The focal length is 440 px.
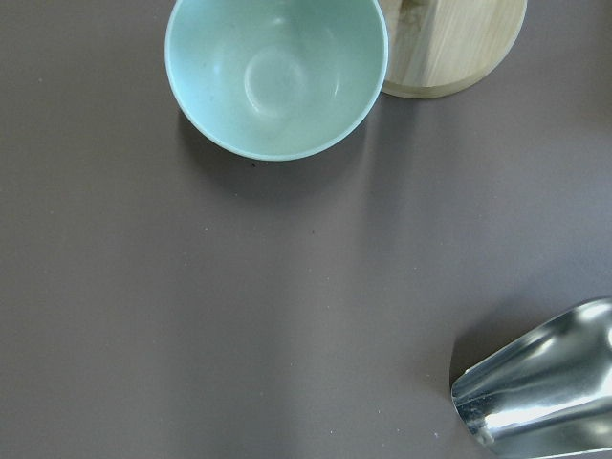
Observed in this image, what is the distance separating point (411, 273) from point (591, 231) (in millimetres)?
133

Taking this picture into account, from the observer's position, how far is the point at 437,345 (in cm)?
32.0

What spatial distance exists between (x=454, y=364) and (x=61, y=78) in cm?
35.5

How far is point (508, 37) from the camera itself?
0.311 meters

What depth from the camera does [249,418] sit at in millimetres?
321

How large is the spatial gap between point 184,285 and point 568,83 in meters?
0.316

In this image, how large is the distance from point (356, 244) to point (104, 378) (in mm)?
208

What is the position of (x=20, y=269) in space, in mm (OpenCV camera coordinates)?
(-211, 30, 324)

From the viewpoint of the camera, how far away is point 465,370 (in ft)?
1.048

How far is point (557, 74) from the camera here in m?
0.320

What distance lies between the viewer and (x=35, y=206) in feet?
1.064

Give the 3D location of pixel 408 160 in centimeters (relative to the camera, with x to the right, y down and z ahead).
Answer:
(7.4, -4.9, 32.1)

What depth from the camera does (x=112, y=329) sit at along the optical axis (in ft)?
1.059

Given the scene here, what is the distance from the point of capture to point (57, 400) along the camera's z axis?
12.71 inches

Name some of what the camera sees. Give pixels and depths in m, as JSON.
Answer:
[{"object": "metal scoop", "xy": [545, 392], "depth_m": 0.303}]
